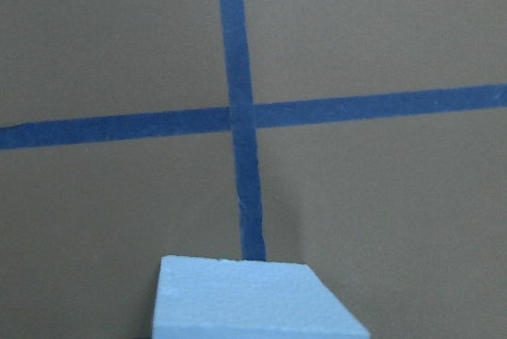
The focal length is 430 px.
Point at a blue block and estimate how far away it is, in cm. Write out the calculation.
Position in the image: (213, 303)
Endpoints: (157, 301), (338, 301)
Apparent size = 338 - 157 = 181 px
True size: about 5.6 cm
Distance from the camera = focal length * true size / apparent size = 430 * 5.6 / 181 = 13.3 cm
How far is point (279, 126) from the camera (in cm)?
17.7
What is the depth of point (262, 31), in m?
0.177
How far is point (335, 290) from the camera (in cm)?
17.8
